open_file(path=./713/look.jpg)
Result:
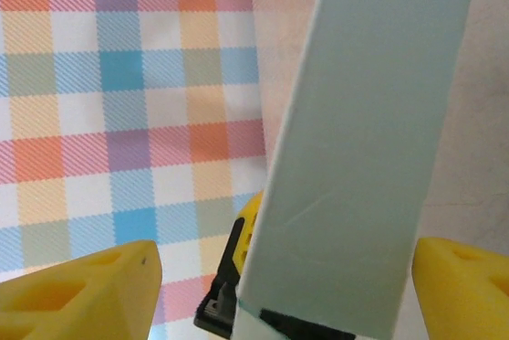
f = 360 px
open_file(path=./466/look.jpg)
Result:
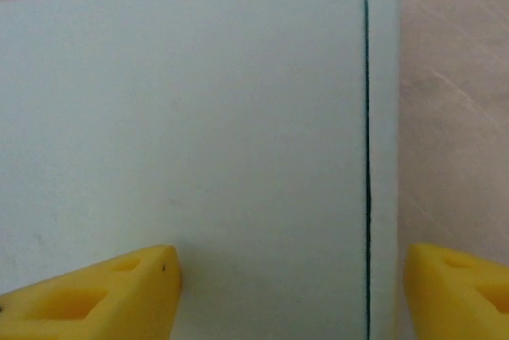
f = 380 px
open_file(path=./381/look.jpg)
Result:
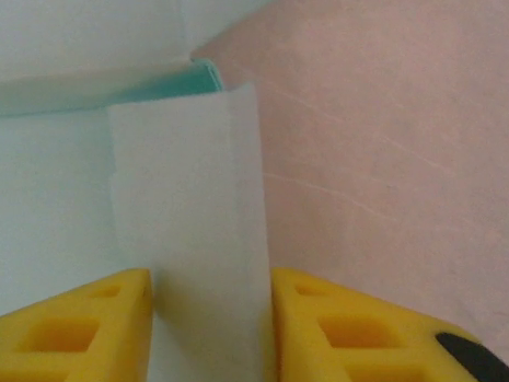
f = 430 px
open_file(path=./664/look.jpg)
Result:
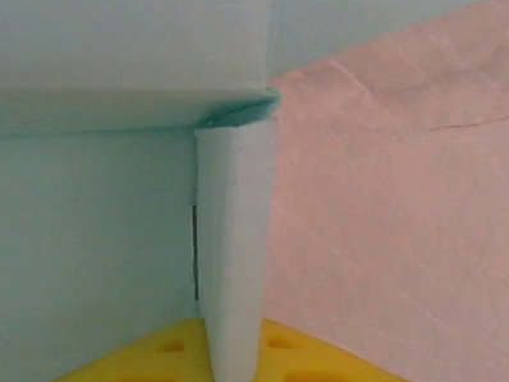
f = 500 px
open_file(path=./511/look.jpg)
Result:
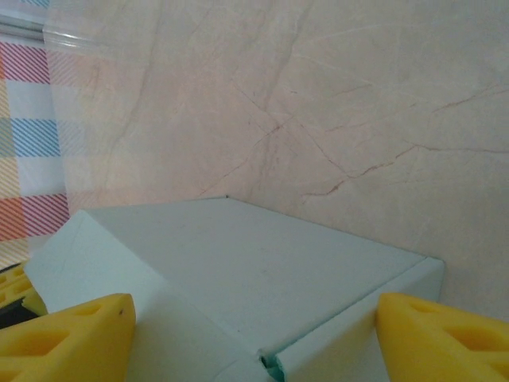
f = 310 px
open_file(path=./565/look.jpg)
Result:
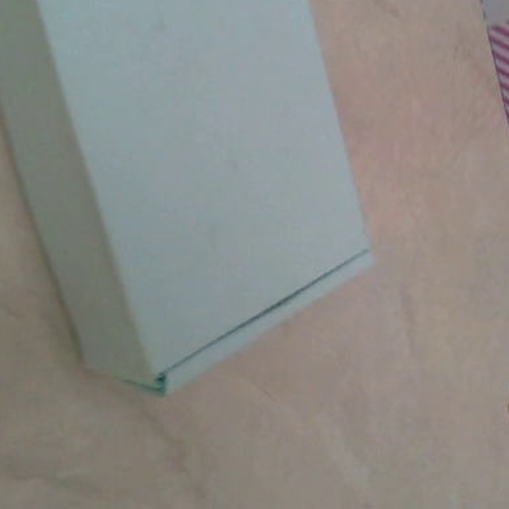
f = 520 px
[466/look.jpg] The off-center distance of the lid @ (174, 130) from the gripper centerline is 0.03 m left.
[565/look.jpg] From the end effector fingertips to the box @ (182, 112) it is 0.08 m.
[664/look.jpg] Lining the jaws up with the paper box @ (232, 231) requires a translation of 0.00 m right and 0.03 m up.
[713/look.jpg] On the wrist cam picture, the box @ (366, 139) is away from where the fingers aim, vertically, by 0.03 m up.
